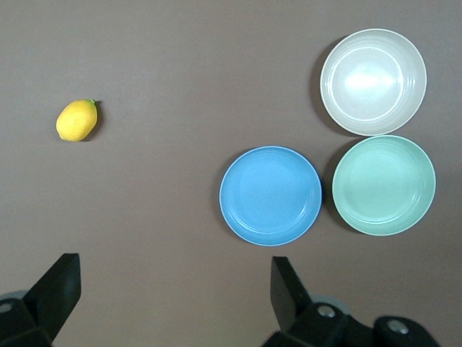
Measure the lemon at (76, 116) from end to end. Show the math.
Real size: about 7.5 cm
Endpoints: (76, 100), (76, 141)
Size in pixels = 141 - 100 = 41 px
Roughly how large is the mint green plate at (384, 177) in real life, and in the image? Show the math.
Real size: about 19.4 cm
Endpoints: (332, 185), (435, 185)
Size in pixels = 435 - 332 = 103 px
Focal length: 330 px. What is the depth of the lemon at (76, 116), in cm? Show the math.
Depth = focal length * real size / size in pixels = 330 * 7.5 / 41 = 60.4 cm
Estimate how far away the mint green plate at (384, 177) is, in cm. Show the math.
Depth = focal length * real size / size in pixels = 330 * 19.4 / 103 = 62.2 cm
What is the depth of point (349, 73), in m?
0.62
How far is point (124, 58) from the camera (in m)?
0.64
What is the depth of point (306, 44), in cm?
62.3
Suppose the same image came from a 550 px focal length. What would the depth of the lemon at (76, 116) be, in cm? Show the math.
Depth = focal length * real size / size in pixels = 550 * 7.5 / 41 = 100.6 cm
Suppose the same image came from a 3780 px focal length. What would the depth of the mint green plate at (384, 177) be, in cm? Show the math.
Depth = focal length * real size / size in pixels = 3780 * 19.4 / 103 = 712.0 cm
